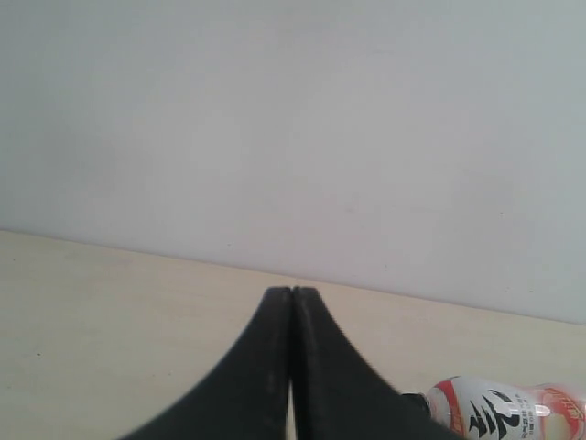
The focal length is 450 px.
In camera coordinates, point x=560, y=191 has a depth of 67.5 cm.
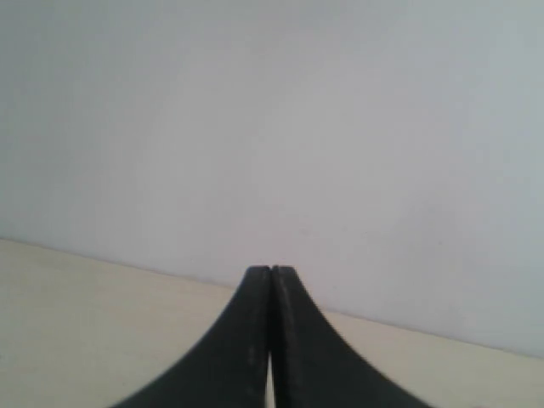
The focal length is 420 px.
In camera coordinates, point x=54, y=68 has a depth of 61.2 cm.
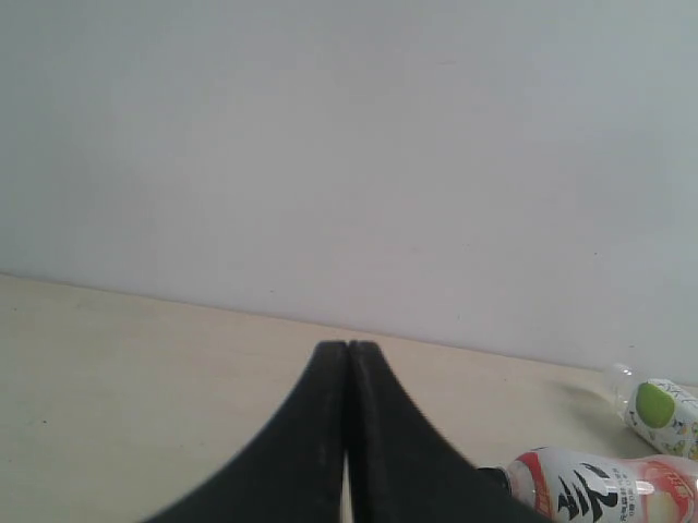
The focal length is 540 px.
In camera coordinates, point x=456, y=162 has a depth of 64.6 cm.
